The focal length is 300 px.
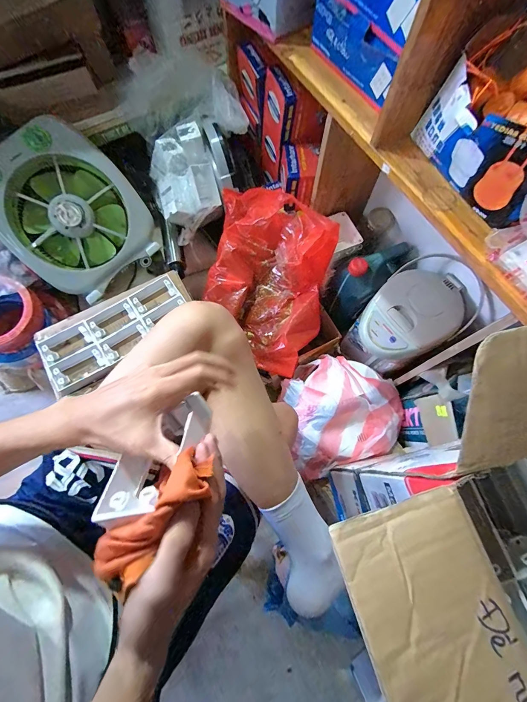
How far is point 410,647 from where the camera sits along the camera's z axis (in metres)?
0.197

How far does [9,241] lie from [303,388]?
91.2cm

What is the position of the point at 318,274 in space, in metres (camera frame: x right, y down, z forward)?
(0.155, -0.215, 0.841)

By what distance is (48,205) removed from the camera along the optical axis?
0.798m

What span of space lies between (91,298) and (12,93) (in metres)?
0.520

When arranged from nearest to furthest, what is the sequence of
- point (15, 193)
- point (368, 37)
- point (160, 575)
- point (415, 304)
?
point (160, 575), point (368, 37), point (415, 304), point (15, 193)

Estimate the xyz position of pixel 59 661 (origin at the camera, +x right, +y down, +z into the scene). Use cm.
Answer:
(-20.3, 30.9, 29.9)

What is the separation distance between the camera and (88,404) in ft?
0.976

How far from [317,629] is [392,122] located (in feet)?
3.742

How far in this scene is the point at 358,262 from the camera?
0.767 m

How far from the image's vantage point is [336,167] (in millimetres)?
683

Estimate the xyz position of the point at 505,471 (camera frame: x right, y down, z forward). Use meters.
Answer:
(0.298, 0.149, 0.370)

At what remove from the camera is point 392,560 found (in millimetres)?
220

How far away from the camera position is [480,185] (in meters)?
0.441

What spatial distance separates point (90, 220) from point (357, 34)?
74.4cm

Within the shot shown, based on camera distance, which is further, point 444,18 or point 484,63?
point 484,63

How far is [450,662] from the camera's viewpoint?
197mm

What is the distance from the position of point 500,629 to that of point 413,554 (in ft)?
0.230

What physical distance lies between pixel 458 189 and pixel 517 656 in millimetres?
569

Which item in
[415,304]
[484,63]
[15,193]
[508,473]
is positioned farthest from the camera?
[15,193]

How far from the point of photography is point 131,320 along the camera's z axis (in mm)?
790

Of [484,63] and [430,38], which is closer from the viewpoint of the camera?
[430,38]

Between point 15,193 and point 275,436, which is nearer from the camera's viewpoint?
point 275,436
